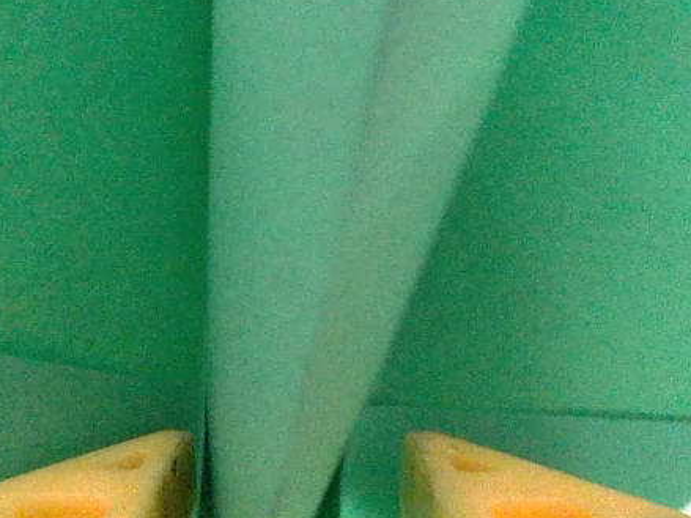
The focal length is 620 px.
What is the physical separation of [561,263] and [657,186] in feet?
0.062

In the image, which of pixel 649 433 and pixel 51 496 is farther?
pixel 649 433

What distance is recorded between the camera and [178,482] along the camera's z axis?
0.084 metres

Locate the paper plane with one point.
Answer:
(290,169)

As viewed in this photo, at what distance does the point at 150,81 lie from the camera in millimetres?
84

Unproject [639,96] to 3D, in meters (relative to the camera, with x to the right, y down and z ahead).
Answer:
(0.043, -0.024, 0.094)

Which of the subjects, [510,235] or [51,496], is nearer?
[51,496]

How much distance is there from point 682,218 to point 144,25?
0.086 metres

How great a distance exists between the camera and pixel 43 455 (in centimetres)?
8.8

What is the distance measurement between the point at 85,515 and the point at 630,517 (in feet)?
0.194

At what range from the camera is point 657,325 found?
0.102 metres

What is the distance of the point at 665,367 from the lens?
0.339 ft

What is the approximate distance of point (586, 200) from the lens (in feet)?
0.314

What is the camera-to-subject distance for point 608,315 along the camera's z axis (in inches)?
3.93

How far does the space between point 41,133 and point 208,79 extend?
0.081 feet

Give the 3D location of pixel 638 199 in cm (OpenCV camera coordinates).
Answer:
(4.4, -0.9, 9.7)

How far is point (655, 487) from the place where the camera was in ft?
0.350
